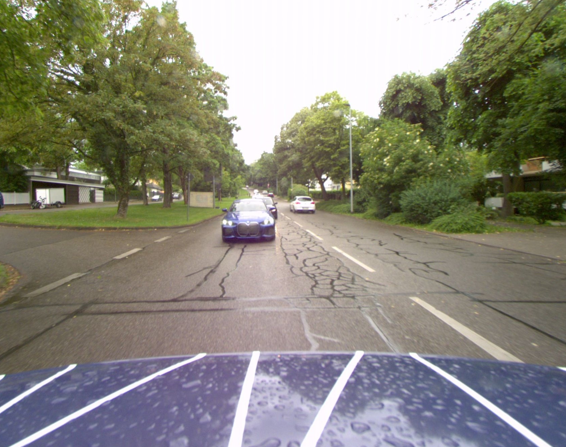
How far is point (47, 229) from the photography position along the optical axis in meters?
12.9

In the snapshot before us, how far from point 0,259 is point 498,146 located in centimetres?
1877

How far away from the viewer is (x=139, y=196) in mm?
68806

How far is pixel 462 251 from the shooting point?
9.43 metres

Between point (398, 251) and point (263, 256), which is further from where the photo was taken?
point (398, 251)

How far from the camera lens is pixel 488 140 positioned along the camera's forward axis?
58.4ft

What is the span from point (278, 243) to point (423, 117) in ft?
56.9

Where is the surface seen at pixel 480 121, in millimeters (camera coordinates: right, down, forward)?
(10280, -5447, 16746)

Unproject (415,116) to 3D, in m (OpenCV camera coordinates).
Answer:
(9.75, -8.08, 23.26)

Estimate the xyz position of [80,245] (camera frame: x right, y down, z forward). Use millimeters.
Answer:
(-6984, 744, 10043)

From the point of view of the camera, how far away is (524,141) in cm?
1343

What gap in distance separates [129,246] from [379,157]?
1377 centimetres

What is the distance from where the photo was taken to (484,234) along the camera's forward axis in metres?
12.7

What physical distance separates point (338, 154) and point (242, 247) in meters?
18.8

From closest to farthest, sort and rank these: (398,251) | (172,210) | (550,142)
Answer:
(398,251), (550,142), (172,210)

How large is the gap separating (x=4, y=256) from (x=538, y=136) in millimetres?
18959

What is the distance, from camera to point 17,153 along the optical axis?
2771 centimetres

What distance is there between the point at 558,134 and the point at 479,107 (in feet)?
20.5

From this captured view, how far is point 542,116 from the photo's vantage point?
12634mm

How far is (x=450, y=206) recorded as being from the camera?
14286 millimetres

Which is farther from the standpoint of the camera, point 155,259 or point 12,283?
point 155,259

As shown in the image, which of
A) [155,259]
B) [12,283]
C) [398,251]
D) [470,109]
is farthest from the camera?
[470,109]

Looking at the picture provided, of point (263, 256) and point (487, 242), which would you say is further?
point (487, 242)
